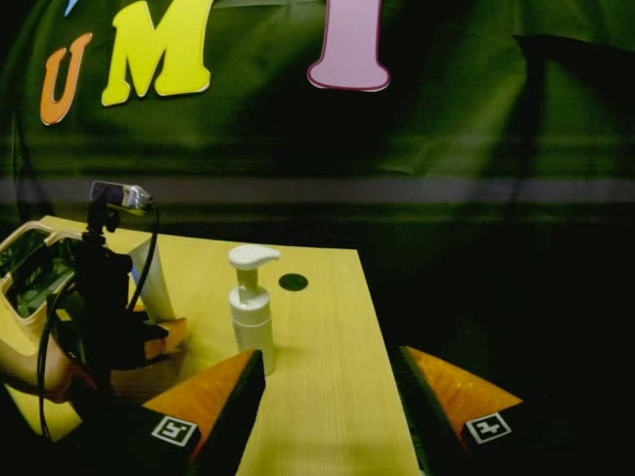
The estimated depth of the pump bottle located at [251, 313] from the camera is 13.7 inches.
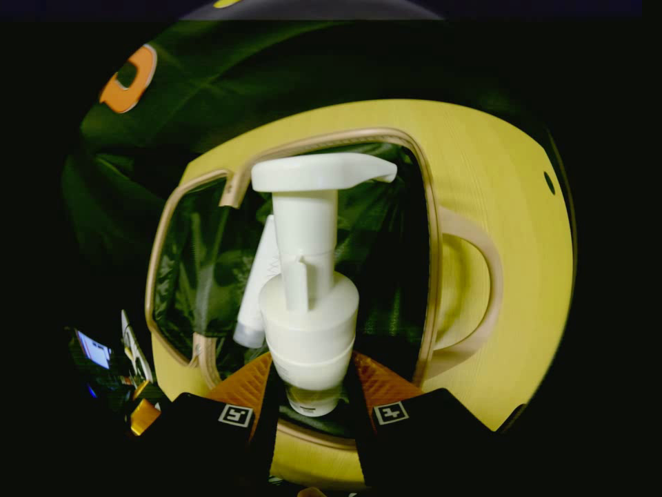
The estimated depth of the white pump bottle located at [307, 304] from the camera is 3.1 inches.
